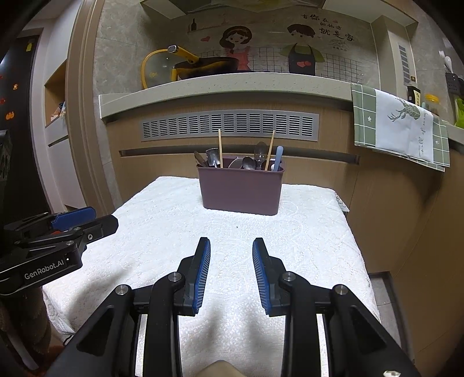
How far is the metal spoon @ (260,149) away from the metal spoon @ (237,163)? About 6.6 cm apart.
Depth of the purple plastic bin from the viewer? Around 37.8 cm.
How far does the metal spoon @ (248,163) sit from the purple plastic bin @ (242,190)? Estimated: 7.4 cm.
